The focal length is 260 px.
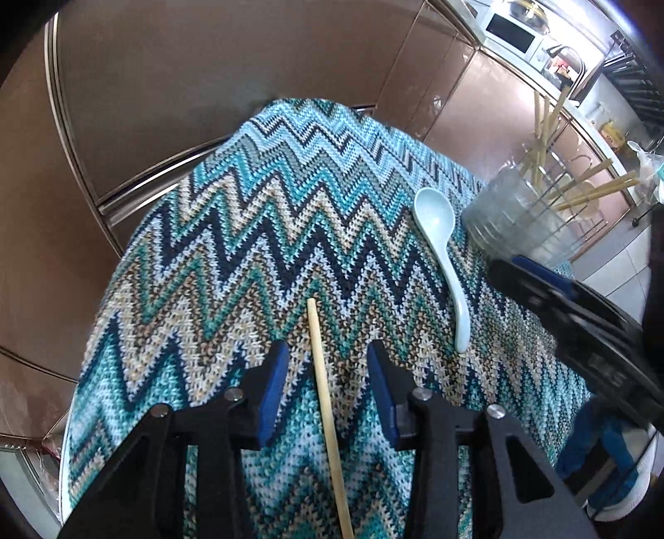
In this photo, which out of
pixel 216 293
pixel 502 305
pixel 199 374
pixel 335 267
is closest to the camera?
pixel 199 374

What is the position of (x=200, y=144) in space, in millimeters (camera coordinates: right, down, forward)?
(-158, -167, 253)

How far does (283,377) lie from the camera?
0.10 metres

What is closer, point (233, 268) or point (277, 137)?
point (233, 268)

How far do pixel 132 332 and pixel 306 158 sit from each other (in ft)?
0.69

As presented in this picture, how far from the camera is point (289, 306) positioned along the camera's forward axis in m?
0.15

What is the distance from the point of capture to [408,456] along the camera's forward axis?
0.12 metres

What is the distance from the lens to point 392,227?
8.34 inches

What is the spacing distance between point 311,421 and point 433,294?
130 mm

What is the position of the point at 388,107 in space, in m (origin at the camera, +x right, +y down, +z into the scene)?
(0.155, -0.441, 0.533)

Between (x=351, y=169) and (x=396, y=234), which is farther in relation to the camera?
(x=351, y=169)

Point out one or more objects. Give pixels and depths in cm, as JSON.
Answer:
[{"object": "wooden chopstick", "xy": [322, 382], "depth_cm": 13.1}, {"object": "zigzag-knit cloth", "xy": [248, 231], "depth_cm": 16.9}, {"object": "cabinets", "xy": [207, 83], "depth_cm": 19.0}]

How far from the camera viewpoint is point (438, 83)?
1.984ft

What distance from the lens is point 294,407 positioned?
0.402 feet

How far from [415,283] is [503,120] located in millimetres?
1020

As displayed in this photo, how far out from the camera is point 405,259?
19.7 centimetres

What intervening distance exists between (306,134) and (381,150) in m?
0.09

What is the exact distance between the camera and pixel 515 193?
0.18 meters
